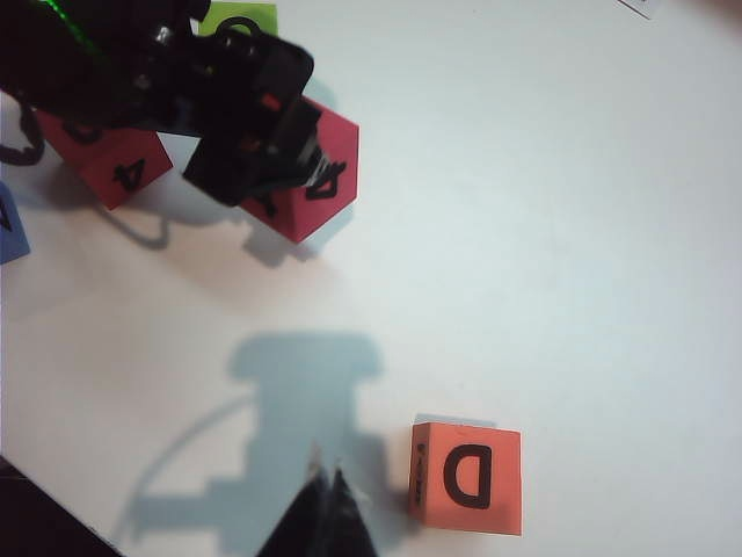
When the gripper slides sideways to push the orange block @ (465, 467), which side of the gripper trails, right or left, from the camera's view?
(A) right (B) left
B
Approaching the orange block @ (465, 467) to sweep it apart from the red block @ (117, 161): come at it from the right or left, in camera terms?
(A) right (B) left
B
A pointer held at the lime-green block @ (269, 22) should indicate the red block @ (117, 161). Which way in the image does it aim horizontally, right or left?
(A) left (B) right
A
